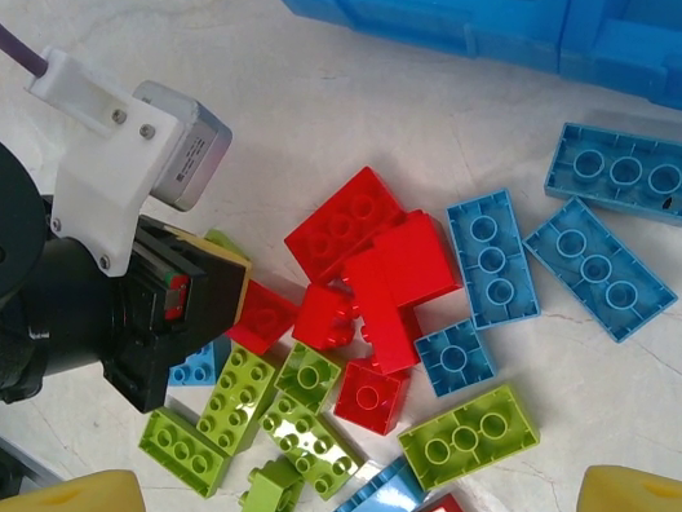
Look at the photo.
Assuming the lens faces north, is the green brick seen at 487,429 west or east of the lime green lego seen at 318,450?

East.

Suppose something hits the green brick seen at 487,429 on the side next to the lime green lego seen at 318,450. Does the green brick seen at 487,429 move left or right in the image?

Right.

